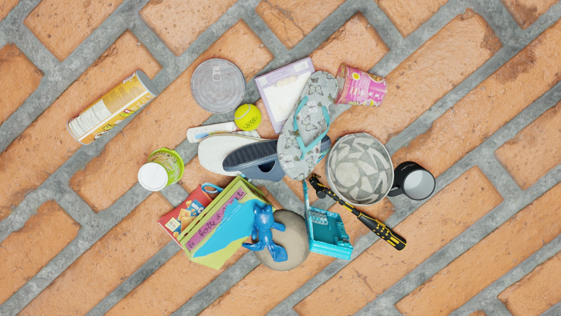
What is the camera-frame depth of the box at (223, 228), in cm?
98.9
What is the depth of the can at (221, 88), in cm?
97.2
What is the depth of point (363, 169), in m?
0.95
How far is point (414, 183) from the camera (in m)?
0.96
